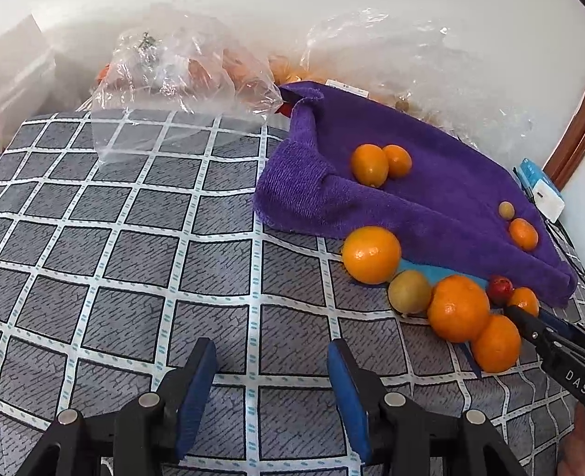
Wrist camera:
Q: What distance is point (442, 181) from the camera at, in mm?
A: 287 millimeters, roughly.
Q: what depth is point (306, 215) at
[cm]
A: That's 16.7 centimeters.
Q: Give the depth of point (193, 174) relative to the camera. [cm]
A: I'd estimate 19.2 centimeters.
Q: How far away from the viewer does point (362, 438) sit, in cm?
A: Somewhere near 5.9 centimeters.
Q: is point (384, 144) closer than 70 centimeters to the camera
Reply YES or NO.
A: YES
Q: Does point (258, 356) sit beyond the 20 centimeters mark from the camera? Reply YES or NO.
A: NO
